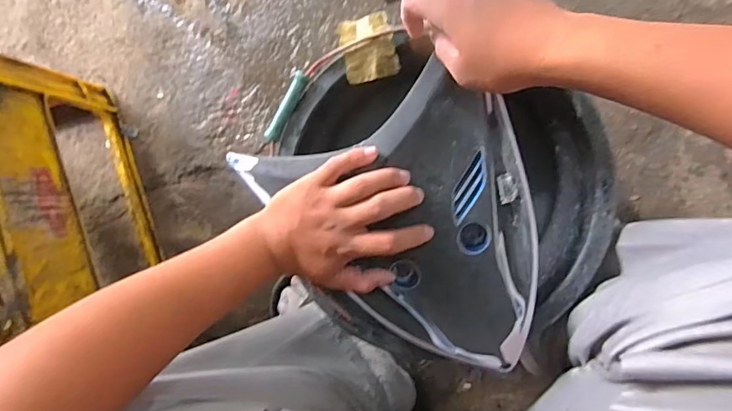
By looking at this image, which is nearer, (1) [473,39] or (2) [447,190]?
(1) [473,39]

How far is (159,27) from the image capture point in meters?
0.770

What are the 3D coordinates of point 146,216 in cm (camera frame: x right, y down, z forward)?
(-36.8, 1.8, 77.5)

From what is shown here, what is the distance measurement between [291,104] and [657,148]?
519mm

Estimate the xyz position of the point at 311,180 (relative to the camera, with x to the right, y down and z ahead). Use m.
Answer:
(-0.048, -0.022, 0.405)

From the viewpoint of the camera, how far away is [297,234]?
41.2 centimetres

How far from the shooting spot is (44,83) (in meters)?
0.647

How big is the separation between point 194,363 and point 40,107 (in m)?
0.434

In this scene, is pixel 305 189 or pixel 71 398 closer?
pixel 71 398

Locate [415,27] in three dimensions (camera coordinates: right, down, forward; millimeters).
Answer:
(43, -155, 401)

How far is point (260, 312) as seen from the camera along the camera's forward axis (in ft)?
2.528

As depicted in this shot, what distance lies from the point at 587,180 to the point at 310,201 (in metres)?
0.267

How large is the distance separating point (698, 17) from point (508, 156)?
1.469ft

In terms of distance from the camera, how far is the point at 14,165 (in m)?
0.560

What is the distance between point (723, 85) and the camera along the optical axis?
9.50 inches

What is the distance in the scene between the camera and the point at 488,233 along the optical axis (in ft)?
1.374

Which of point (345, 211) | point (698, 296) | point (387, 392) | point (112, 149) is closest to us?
point (698, 296)

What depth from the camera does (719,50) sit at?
23.8 centimetres

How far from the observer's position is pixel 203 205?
776 millimetres

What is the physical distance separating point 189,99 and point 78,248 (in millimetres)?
291

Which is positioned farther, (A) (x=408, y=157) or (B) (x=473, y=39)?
(A) (x=408, y=157)

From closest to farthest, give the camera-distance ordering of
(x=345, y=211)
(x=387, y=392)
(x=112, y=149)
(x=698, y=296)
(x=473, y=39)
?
(x=698, y=296), (x=473, y=39), (x=345, y=211), (x=387, y=392), (x=112, y=149)
